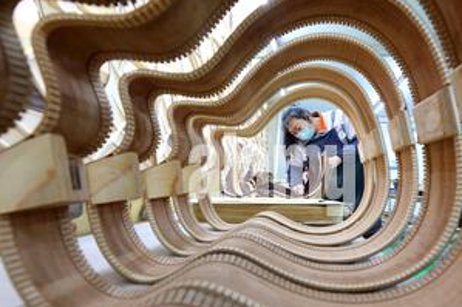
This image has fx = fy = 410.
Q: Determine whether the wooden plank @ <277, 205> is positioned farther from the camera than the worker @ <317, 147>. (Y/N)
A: N.
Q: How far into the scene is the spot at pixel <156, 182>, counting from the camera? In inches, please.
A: 53.6 in.
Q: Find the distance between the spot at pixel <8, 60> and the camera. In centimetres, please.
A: 75.1 cm.
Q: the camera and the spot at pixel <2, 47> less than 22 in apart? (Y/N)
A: N.
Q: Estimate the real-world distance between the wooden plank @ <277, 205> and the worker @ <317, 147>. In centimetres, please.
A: 116.9 cm.
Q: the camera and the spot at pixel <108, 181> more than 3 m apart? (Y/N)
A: N.
